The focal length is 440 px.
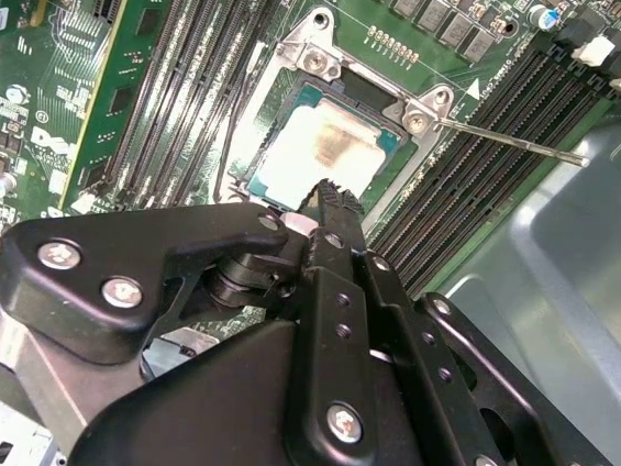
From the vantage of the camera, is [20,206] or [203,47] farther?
[20,206]

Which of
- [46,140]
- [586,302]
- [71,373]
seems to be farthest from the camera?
[46,140]

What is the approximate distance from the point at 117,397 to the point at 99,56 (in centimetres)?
14.6

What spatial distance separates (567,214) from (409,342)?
12.9cm

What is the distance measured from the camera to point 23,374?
0.07m

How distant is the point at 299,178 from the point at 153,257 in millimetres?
112

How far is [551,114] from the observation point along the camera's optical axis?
0.574ft

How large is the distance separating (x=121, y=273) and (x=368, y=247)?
0.15 metres

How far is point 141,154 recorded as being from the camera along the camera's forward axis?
18.3 cm

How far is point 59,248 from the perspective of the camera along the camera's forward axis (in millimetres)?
69

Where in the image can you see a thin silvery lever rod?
(510, 140)

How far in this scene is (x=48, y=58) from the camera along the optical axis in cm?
16.4

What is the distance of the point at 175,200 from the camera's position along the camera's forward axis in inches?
7.73

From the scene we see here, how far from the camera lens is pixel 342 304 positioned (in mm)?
92

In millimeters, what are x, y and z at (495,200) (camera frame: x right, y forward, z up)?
(82, 195, 14)

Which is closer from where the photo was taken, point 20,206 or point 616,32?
point 616,32

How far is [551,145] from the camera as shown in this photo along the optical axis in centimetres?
18.1

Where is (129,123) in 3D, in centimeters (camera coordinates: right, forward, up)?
(-7.3, 17.3, 4.4)
